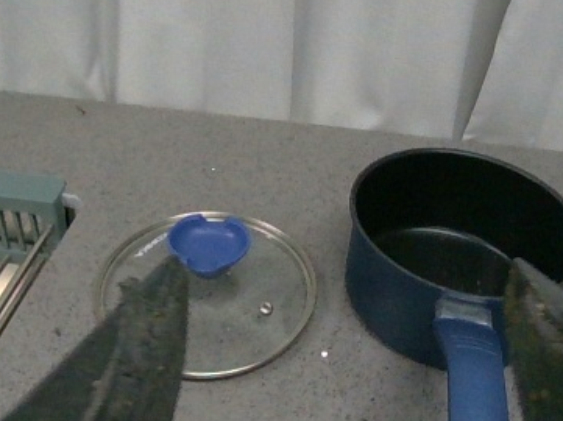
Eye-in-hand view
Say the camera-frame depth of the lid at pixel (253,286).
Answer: 50.0 cm
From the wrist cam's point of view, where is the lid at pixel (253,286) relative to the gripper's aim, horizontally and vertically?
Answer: left by 3.2 cm; down by 26.8 cm
